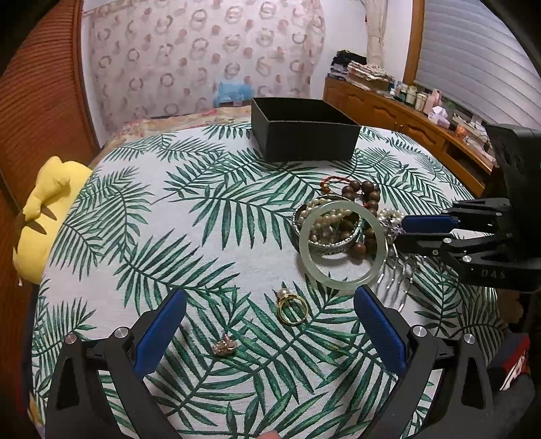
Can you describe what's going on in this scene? A black robotic gripper reaches in from the right toward a pile of bangles and beaded jewelry on a table with a leaf-patterned cloth. A few small pieces of jewelry are scattered nearer the camera, and an open black box sits toward the back. Wooden furniture and a window with blinds are in the background.
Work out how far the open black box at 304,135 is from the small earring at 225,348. 23.0 cm
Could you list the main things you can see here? Jewelry, bangles, black box, leaf-print tablecloth, yellow plush, wooden furniture, black gripper
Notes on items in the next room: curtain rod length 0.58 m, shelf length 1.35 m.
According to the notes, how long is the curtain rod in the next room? 0.58 m
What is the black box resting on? The black box is resting on the table covered with a leaf-print cloth.
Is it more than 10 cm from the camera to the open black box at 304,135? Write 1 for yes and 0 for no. 1
